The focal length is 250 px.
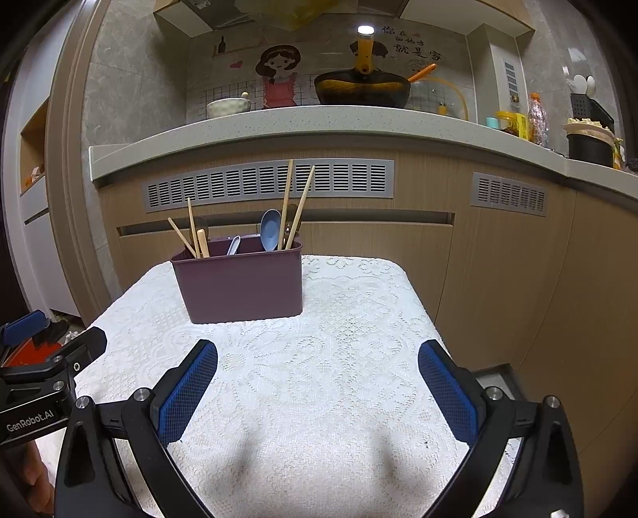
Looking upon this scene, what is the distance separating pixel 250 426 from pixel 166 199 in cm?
53.2

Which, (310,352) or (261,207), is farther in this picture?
(261,207)

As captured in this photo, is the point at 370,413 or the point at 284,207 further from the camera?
the point at 284,207

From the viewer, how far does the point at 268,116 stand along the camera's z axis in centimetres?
40.1

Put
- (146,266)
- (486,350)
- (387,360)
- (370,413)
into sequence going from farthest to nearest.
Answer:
1. (486,350)
2. (146,266)
3. (387,360)
4. (370,413)

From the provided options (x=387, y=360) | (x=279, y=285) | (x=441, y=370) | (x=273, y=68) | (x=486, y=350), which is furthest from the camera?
(x=273, y=68)

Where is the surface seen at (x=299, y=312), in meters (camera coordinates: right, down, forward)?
(-0.027, 0.064, 0.366)

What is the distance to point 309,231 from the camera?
522 mm

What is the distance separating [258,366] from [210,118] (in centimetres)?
57.6

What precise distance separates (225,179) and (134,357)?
0.390 metres

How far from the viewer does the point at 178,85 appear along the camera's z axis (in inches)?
29.51

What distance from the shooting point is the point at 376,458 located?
16.1 centimetres

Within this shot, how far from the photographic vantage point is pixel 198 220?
0.527m

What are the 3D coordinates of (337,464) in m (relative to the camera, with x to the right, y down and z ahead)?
(0.017, 0.164, 0.158)

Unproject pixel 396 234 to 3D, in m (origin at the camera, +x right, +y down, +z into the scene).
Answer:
(0.172, -0.078, 0.515)

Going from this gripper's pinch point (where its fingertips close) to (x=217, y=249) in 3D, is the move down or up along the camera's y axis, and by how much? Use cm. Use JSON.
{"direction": "up", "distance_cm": 7.0}

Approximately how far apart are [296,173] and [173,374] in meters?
0.460

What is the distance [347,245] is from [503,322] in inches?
22.50

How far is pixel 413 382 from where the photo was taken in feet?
0.779

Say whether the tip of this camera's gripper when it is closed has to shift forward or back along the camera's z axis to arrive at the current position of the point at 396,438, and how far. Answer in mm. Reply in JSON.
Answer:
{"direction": "forward", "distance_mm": 48}

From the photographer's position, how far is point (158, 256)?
0.560 m

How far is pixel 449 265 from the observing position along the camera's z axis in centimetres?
53.7

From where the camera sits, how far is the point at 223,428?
18.9 cm

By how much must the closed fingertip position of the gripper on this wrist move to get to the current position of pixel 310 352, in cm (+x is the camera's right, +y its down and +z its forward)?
(-1.0, 6.5, 16.3)

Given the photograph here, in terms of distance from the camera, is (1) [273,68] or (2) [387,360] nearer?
(2) [387,360]

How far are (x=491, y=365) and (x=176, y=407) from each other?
3.213 ft

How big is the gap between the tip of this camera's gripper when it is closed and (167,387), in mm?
82
